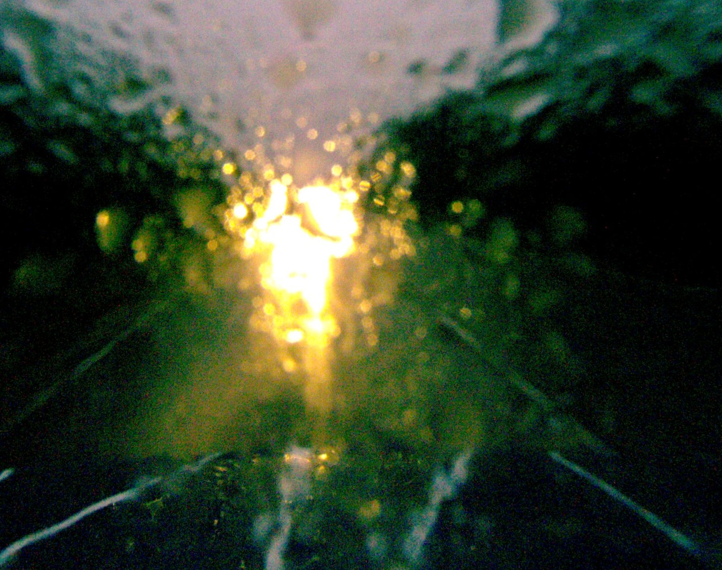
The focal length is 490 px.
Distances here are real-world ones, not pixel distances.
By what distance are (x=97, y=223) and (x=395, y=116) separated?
2357 inches

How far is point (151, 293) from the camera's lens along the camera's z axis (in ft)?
29.6

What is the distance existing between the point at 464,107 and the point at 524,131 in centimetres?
1098

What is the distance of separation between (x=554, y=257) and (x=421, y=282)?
4581mm

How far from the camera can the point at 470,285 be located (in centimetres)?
940

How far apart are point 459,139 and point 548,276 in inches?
1225

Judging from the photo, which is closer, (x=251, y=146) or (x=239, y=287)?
(x=251, y=146)

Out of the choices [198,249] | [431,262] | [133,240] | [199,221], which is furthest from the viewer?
[199,221]

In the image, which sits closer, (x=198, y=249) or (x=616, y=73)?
(x=198, y=249)

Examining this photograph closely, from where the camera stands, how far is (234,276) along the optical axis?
10186 millimetres

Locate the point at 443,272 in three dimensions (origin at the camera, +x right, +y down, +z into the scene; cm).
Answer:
(174, -31, 1095)

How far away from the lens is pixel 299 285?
940cm

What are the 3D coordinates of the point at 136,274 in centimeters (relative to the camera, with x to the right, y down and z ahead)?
(-513, -20, 1084)

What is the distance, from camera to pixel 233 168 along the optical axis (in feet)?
190

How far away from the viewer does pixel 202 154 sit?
4107 cm

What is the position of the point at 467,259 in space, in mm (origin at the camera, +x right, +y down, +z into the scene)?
(2638, -696, 12916)

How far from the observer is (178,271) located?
1138cm

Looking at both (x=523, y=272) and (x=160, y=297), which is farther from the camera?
(x=523, y=272)

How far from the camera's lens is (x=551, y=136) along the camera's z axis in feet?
83.0

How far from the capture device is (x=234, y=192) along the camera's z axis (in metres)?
49.4

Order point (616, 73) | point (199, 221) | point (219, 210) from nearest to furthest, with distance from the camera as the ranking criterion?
point (616, 73) < point (199, 221) < point (219, 210)

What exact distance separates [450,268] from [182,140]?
38.3 m

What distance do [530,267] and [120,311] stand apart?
331 inches
